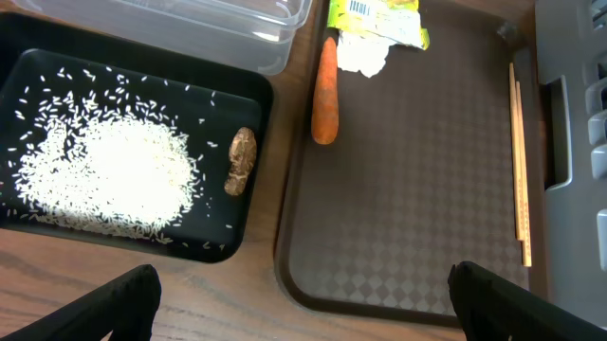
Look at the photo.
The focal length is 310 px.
Straight-line range from the fingertips to the carrot: 24.6 centimetres.
The forward distance from the fingertips along the approach axis to the black tray at column 43, row 45 is 26.8 centimetres.
To center on the black tray at column 43, row 45, the arm must translate left.
